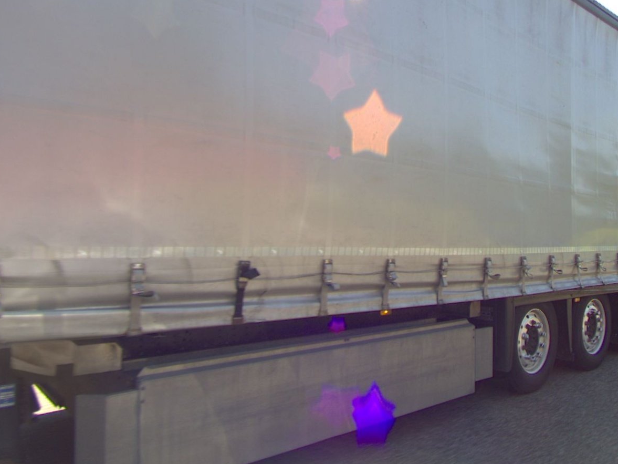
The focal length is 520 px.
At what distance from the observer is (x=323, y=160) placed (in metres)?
3.02

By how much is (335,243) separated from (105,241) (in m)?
1.27

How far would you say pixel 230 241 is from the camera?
268cm

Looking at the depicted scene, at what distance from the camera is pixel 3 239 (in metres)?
2.05

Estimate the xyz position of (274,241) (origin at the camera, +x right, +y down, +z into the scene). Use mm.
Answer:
(-177, 50, 2760)

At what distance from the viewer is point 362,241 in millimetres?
3151

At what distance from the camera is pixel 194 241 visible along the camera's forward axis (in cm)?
250

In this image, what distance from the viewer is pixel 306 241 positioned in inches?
113

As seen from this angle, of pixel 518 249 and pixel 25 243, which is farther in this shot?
pixel 518 249

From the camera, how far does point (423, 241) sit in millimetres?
3448

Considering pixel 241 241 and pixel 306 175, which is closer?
pixel 241 241

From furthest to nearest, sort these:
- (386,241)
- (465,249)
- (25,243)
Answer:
(465,249)
(386,241)
(25,243)

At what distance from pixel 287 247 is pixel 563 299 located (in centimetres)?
402

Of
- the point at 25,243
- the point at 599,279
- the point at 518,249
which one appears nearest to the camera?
the point at 25,243

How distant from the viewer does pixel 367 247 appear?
3.19m

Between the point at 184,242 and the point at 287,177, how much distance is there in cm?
81

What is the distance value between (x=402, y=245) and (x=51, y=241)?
2.05 meters

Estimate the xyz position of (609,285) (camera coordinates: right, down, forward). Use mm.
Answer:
(3262, 561, 5498)

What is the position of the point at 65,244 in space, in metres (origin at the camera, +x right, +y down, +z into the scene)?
(-0.98, 0.05, 2.15)

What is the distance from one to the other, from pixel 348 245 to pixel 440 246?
83cm

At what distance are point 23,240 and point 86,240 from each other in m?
0.23

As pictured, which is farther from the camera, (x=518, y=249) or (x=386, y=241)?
(x=518, y=249)

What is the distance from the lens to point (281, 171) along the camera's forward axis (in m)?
3.03
